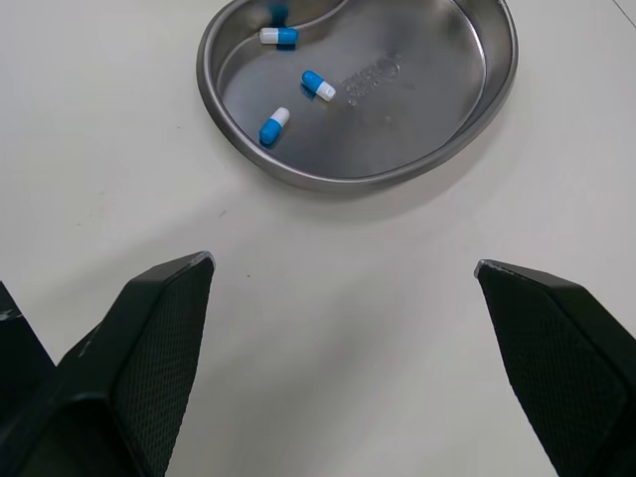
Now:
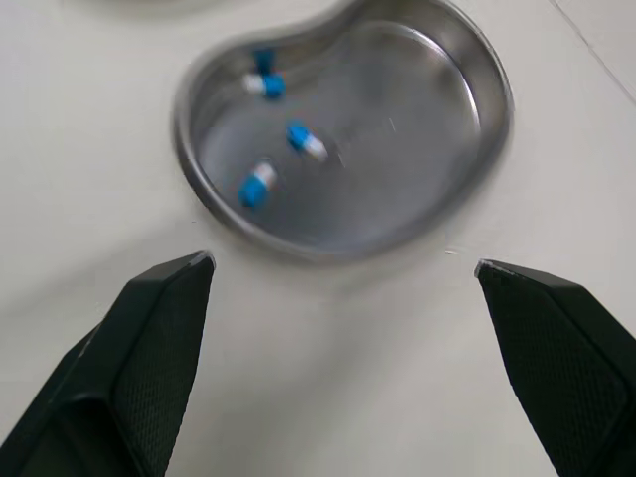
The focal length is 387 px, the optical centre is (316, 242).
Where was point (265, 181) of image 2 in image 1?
[281, 121]
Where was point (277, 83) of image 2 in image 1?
[292, 34]
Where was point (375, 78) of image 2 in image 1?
[384, 27]
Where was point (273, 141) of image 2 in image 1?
[289, 87]
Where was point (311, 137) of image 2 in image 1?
[323, 81]
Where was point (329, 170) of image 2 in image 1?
[341, 114]
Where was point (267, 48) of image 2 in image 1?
[282, 2]
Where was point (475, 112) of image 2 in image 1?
[482, 56]
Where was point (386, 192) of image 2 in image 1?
[394, 132]
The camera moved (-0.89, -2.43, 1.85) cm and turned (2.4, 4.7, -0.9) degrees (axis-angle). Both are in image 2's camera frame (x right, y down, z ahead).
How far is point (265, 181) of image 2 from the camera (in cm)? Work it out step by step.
Same point in image 1: (281, 121)
Lens distortion: small
With the camera's turn undone = (281, 121) rotated by (-2.4, -4.7, 0.9) degrees = (251, 137)
Disparity in y = 137 - 181 = -44 px
Pixels from centre = 137 - 242 = -105 px
Depth = (focal length * move down - pixels from centre * move ahead) / disparity = (387 * (-2.43) - (-105) * 1.85) / (-44) = (-940.41 - (-194.25)) / (-44) = -746.16 / (-44) = 17.0 cm
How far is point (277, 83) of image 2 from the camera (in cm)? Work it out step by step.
Same point in image 1: (292, 34)
Lens distortion: small
With the camera's turn undone = (292, 34) rotated by (-2.4, -4.7, 0.9) degrees = (264, 52)
Disparity in y = 52 - 83 = -31 px
Pixels from centre = 52 - 242 = -190 px
Depth = (focal length * move down - pixels from centre * move ahead) / disparity = (387 * (-2.43) - (-190) * 1.85) / (-31) = (-940.41 - (-351.5)) / (-31) = -588.91 / (-31) = 19.0 cm
